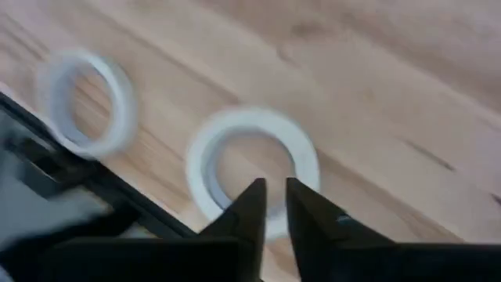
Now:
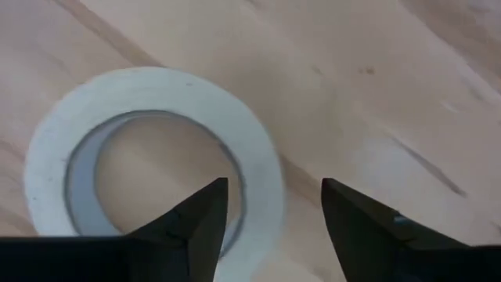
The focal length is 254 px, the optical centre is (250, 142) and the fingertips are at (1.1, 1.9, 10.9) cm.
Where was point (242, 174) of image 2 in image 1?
[293, 161]
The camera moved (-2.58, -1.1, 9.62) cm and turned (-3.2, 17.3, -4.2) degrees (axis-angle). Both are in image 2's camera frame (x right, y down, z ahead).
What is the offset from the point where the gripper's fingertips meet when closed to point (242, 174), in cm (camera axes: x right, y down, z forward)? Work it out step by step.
Same point in image 1: (293, 161)
Lens distortion: small
Without the rotation = (293, 161) rotated by (3.2, -17.3, 4.2) degrees = (215, 147)
Disparity in x = 215 - 242 = -27 px
Pixels from centre = 215 - 250 = -35 px
Depth = (focal length × move right - pixels from centre × move ahead) / disparity = (254 × (-2.58) - (-35) × 9.62) / (-27) = (-655.32 - (-336.7)) / (-27) = -318.62 / (-27) = 11.8 cm
Right of the camera = (x - centre x) × depth / focal length = (242 - 250) × 11.8 / 254 = -0.4 cm
Down from the camera = (y - centre y) × depth / focal length = (174 - 142) × 11.8 / 254 = 1.5 cm
From the fingertips = (right, down, depth) - fingertips = (-0.4, 1.5, 11.8) - (1.1, 1.9, 10.9) = (-1.5, -0.4, 0.9) cm
Is that point where the fingertips would close? maybe
